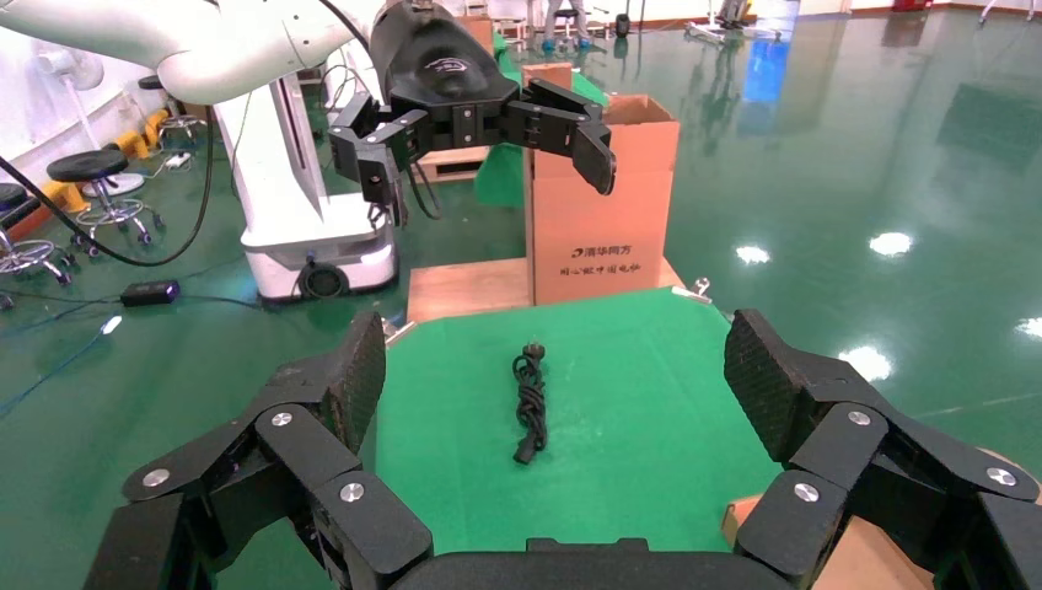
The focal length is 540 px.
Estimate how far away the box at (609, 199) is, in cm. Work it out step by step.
True span: about 39.3 cm
Edge pixels: (531, 198), (669, 201)
Span in the image = sqrt((669 - 531)^2 + (201 - 198)^2) = 138 px
Distance = focal length * true span / span in the image = 540 * 39.3 / 138 = 153.8 cm
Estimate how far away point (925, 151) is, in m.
3.155
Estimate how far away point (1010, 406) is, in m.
1.573
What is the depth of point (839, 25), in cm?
609.9
